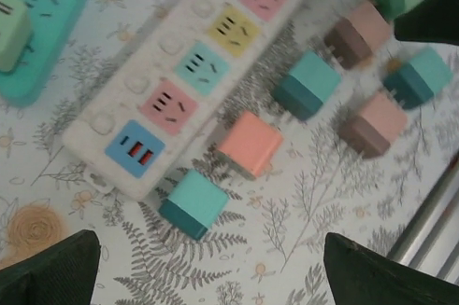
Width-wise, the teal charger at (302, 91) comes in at 5 cm.
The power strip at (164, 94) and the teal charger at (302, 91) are 12 cm apart.
